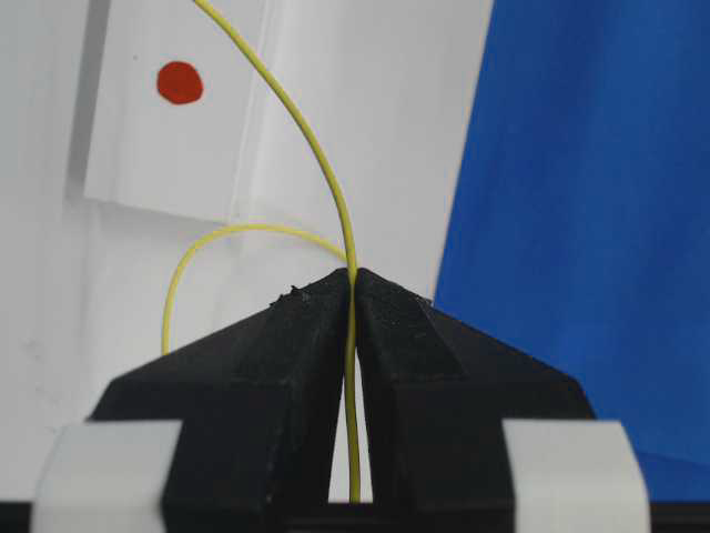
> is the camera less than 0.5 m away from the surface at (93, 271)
yes
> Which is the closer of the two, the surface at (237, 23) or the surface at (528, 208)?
surface at (237, 23)
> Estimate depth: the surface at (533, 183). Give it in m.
0.294
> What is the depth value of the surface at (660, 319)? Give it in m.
0.305
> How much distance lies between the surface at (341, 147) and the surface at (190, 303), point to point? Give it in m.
0.088
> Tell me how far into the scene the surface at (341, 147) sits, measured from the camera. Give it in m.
0.280
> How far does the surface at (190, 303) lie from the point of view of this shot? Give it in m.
0.286
